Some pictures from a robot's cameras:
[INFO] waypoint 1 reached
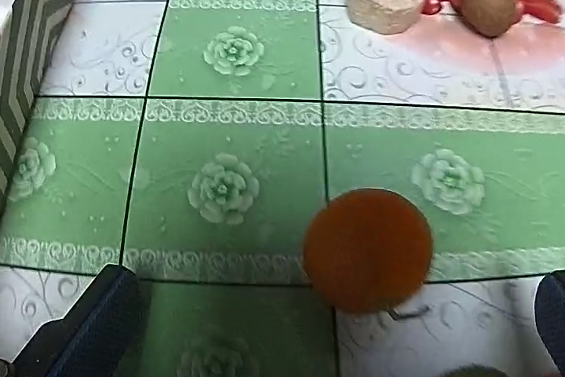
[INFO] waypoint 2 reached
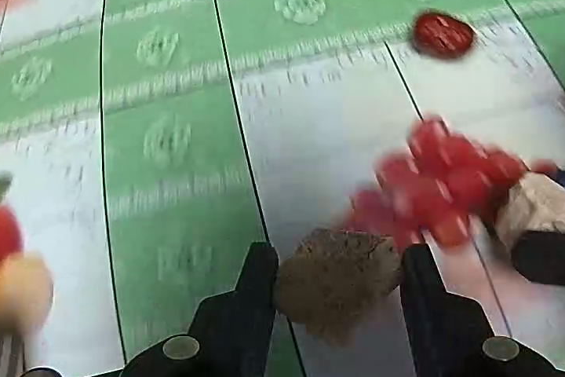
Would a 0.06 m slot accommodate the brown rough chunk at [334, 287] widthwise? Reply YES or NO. YES
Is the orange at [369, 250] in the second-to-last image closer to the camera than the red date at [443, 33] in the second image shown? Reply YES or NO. YES
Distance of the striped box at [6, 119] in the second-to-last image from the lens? Around 0.122 m
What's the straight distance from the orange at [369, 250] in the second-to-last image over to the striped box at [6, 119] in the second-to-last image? Around 0.113 m
